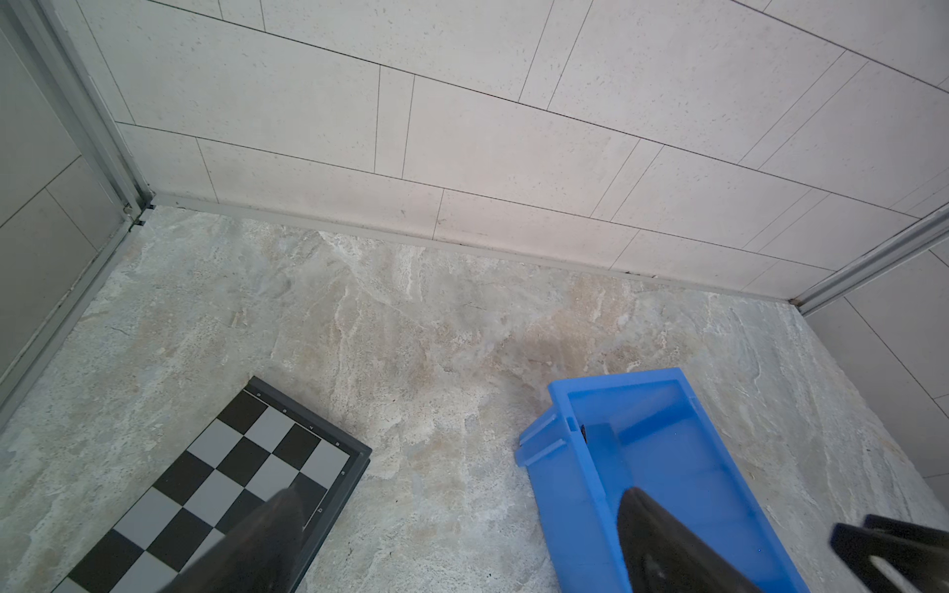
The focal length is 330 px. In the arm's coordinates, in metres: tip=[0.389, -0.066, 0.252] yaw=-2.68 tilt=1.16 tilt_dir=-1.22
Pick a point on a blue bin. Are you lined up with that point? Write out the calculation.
Blue bin: pixel (650, 445)
Spot straight below the gripper: (393, 556)
Offset right in the picture ≈ 0.254 m
Offset up in the picture ≈ 0.091 m
Picture right, in the arm's axes = (cos(yaw), sin(yaw)) = (cos(-2.68), sin(-2.68)) = (-0.895, -0.445)
Picture up, in the arm's axes = (-sin(yaw), cos(yaw)) = (0.445, -0.895)
Move = offset right × picture right + offset up × picture up = 0.254 × (-0.895, -0.445) + 0.091 × (0.445, -0.895) = (-0.187, -0.194) m
Goal = tip + move = (0.389, -0.066) + (-0.187, -0.194) = (0.202, -0.260) m
Length of the move = √((-0.187)² + (-0.194)²) = 0.269 m
Lined up (within 0.02 m)? 0.269 ≥ 0.02, so no
